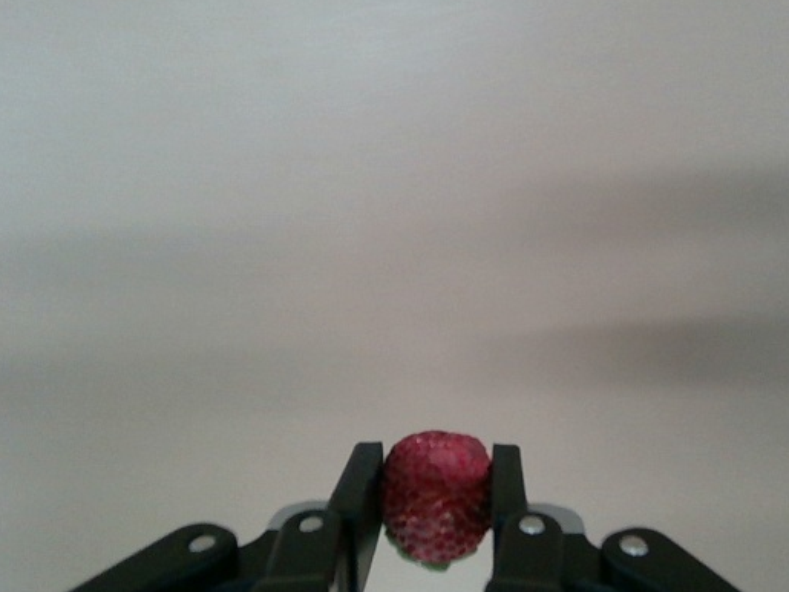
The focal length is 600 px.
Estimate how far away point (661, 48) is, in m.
0.269
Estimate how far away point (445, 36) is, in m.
0.282
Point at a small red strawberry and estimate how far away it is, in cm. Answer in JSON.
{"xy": [435, 500], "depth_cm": 14.2}
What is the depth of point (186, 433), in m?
0.370
